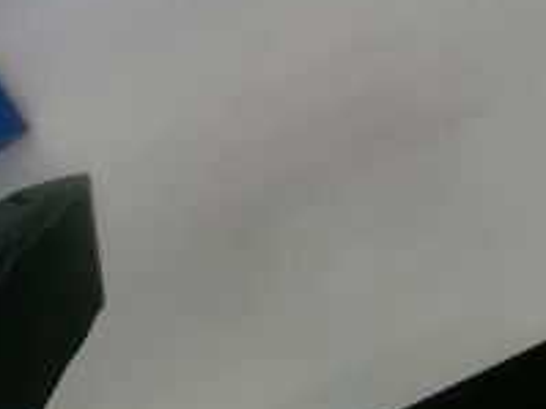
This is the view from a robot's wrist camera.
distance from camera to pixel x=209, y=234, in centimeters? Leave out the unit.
19.6
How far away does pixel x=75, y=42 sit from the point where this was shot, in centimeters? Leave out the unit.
18.4
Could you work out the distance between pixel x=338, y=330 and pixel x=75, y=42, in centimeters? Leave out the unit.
12.5
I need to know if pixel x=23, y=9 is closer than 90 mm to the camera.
no
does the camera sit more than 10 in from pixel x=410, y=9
no
